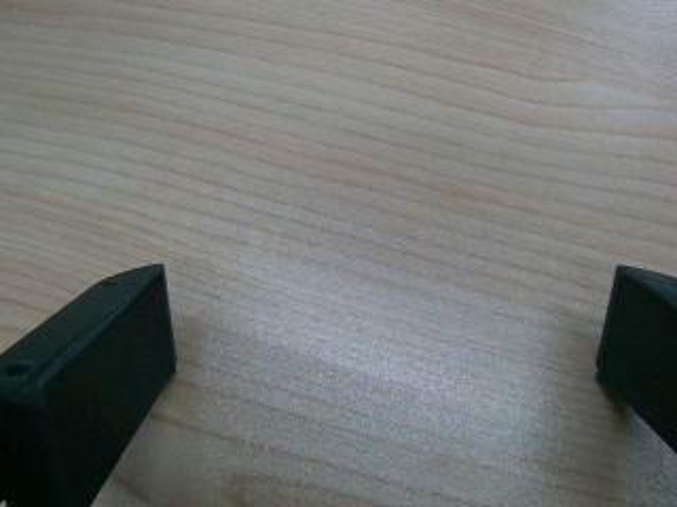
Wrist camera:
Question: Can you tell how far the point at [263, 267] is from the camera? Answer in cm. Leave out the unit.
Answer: 11.3

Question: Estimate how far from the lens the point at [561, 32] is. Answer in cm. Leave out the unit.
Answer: 14.8

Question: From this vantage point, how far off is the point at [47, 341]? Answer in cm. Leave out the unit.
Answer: 6.1

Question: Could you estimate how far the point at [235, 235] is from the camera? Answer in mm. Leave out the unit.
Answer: 117

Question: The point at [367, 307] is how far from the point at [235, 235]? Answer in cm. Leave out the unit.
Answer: 3.8

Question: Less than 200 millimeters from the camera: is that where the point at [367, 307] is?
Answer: yep

